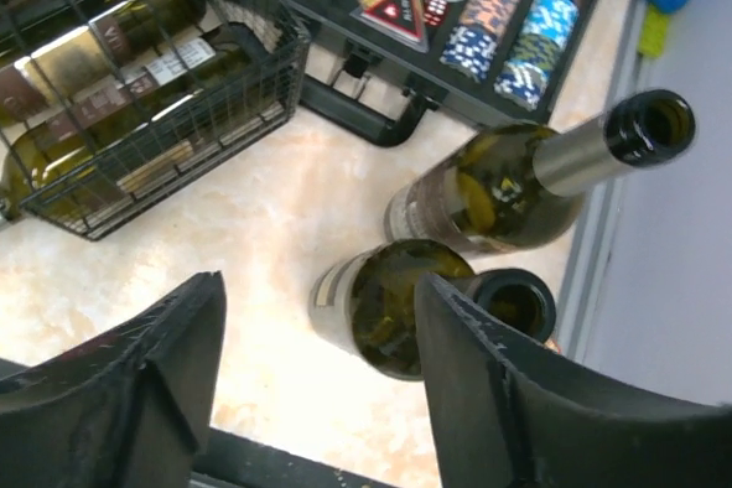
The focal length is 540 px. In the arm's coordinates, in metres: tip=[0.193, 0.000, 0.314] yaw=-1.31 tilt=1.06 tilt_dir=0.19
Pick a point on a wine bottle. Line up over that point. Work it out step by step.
Wine bottle: pixel (494, 202)
Spot straight below the gripper: (270, 303)
Offset right in the image ≈ 0.107 m
Offset up in the image ≈ 0.049 m
Image right, in the arm's axes = (cos(yaw), sin(yaw)) = (cos(-1.31), sin(-1.31)) = (0.258, -0.966)
Image up, in the arm's axes = (-sin(yaw), cos(yaw)) = (0.966, 0.258)
Move = offset right × image right + offset up × image up = 0.107 × (0.258, -0.966) + 0.049 × (0.966, 0.258) = (0.075, -0.091) m
New position = tip + move = (0.193, 0.000) + (0.075, -0.091) = (0.268, -0.091) m
Distance to move = √(0.075² + (-0.091)²) = 0.118 m
Lined up to begin with (within 0.02 m)? 0.118 ≥ 0.02, so no
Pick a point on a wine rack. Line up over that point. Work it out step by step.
Wine rack: pixel (235, 122)
Spot straight below the gripper: (270, 303)
Offset right in the image ≈ -0.033 m
Offset up in the image ≈ 0.139 m
Image right, in the arm's axes = (cos(yaw), sin(yaw)) = (cos(-1.31), sin(-1.31)) = (0.258, -0.966)
Image up, in the arm's axes = (-sin(yaw), cos(yaw)) = (0.966, 0.258)
Move = offset right × image right + offset up × image up = -0.033 × (0.258, -0.966) + 0.139 × (0.966, 0.258) = (0.126, 0.068) m
New position = tip + move = (0.193, 0.000) + (0.126, 0.068) = (0.319, 0.068) m
Distance to move = √(0.126² + 0.068²) = 0.143 m
Lined up to begin with (within 0.02 m)? 0.143 ≥ 0.02, so no
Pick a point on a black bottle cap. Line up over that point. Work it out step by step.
Black bottle cap: pixel (648, 130)
Spot straight below the gripper: (270, 303)
Offset right in the image ≈ 0.125 m
Offset up in the image ≈ 0.059 m
Image right, in the arm's axes = (cos(yaw), sin(yaw)) = (cos(-1.31), sin(-1.31)) = (0.258, -0.966)
Image up, in the arm's axes = (-sin(yaw), cos(yaw)) = (0.966, 0.258)
Move = offset right × image right + offset up × image up = 0.125 × (0.258, -0.966) + 0.059 × (0.966, 0.258) = (0.089, -0.106) m
New position = tip + move = (0.193, 0.000) + (0.089, -0.106) = (0.282, -0.106) m
Distance to move = √(0.089² + (-0.106)²) = 0.138 m
Lined up to begin with (within 0.02 m)? 0.138 ≥ 0.02, so no
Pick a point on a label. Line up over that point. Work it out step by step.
Label: pixel (46, 76)
Spot straight below the gripper: (270, 303)
Offset right in the image ≈ -0.169 m
Offset up in the image ≈ 0.158 m
Image right, in the arm's axes = (cos(yaw), sin(yaw)) = (cos(-1.31), sin(-1.31)) = (0.258, -0.966)
Image up, in the arm's axes = (-sin(yaw), cos(yaw)) = (0.966, 0.258)
Move = offset right × image right + offset up × image up = -0.169 × (0.258, -0.966) + 0.158 × (0.966, 0.258) = (0.109, 0.204) m
New position = tip + move = (0.193, 0.000) + (0.109, 0.204) = (0.302, 0.204) m
Distance to move = √(0.109² + 0.204²) = 0.231 m
Lined up to begin with (within 0.02 m)? 0.231 ≥ 0.02, so no
